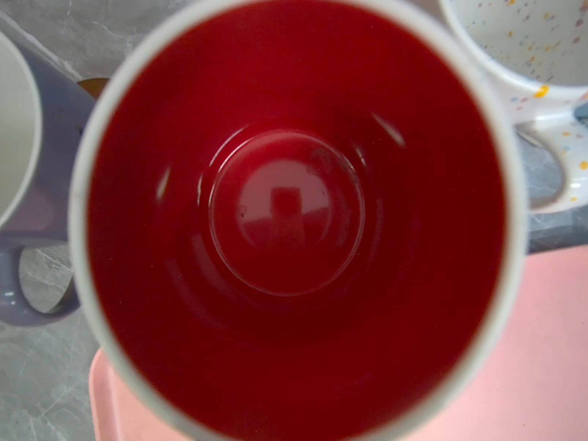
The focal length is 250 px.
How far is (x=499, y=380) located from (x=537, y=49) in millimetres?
194

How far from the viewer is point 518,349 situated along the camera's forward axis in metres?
0.189

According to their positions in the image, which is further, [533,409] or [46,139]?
[533,409]

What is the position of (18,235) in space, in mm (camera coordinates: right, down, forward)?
(-109, 6, 88)

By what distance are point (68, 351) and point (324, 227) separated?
21.1 centimetres

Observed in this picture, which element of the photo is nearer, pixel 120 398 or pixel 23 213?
pixel 23 213

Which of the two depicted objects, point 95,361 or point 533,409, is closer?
point 95,361

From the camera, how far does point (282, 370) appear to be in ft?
0.259

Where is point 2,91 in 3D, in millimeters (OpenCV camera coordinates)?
(-150, -62, 112)

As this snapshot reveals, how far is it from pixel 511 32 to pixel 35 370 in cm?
37.7

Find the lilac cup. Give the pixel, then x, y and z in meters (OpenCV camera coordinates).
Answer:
(54, 153), at (-0.092, -0.024, 0.087)

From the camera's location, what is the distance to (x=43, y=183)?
0.281 feet

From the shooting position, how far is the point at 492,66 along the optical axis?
88mm

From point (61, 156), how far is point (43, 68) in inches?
1.33

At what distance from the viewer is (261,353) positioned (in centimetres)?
8.5

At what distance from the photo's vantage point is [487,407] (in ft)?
0.614

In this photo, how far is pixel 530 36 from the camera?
14.1cm

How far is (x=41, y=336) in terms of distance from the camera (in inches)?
6.78
